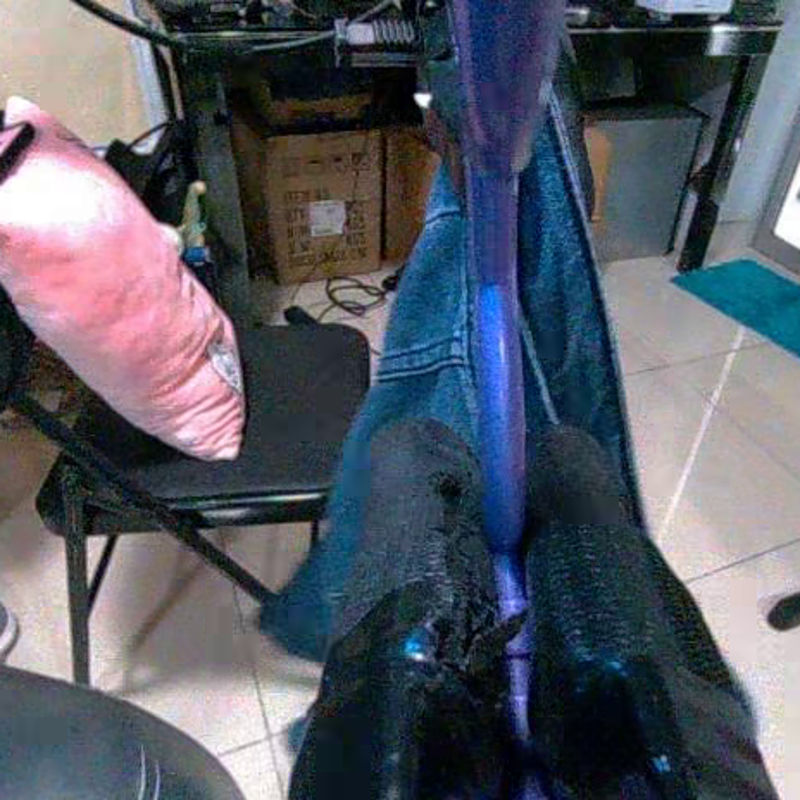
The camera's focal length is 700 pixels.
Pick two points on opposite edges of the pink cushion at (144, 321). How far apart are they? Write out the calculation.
True span: about 35.7 cm
Endpoints: (5, 182), (244, 421)
Span in pixels = sqrt((244 - 5)^2 + (421 - 182)^2) = 338 px
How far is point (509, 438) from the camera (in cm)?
7.8
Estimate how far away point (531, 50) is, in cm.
6.4
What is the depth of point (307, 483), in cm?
80.9
